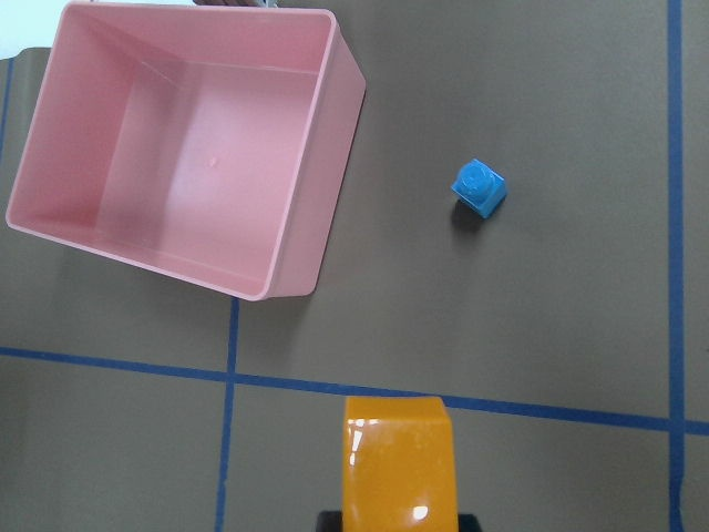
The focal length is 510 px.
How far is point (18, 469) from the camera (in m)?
0.608
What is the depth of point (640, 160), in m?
0.410
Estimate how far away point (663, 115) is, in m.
0.408
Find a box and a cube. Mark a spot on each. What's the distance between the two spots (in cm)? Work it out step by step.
Box: pixel (321, 145), depth ≈ 43.5 cm
Cube: pixel (480, 186), depth ≈ 39.9 cm
Offset in the image plane ≈ 13.2 cm
Depth offset = 43.5 - 39.9 = 3.6 cm
Straight-line distance = sqrt(offset in the image plane^2 + depth offset^2) = sqrt(13.2^2 + 3.6^2) = 13.7 cm
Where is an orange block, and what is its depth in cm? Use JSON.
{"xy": [398, 461], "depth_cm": 14.2}
